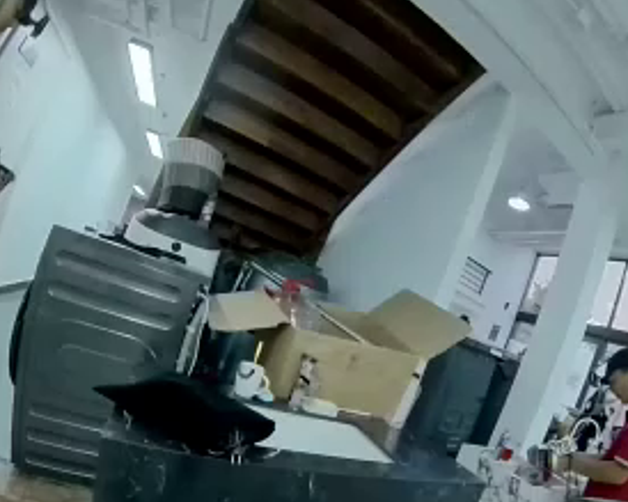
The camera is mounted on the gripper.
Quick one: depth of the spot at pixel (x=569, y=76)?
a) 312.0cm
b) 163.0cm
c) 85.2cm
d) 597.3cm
b) 163.0cm
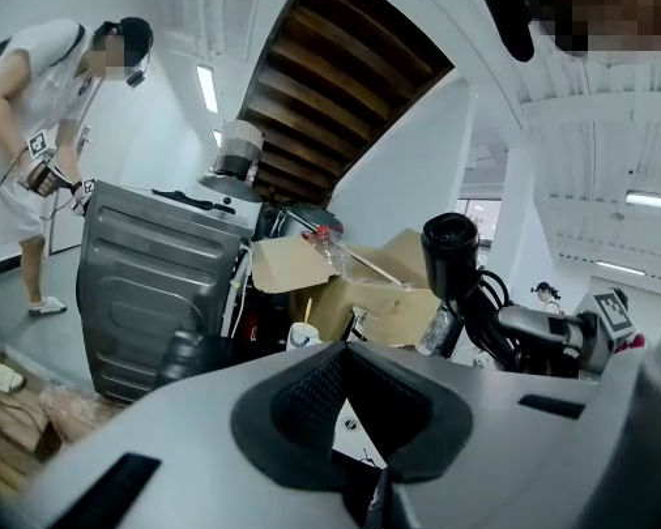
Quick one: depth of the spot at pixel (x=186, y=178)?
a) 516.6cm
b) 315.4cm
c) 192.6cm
b) 315.4cm
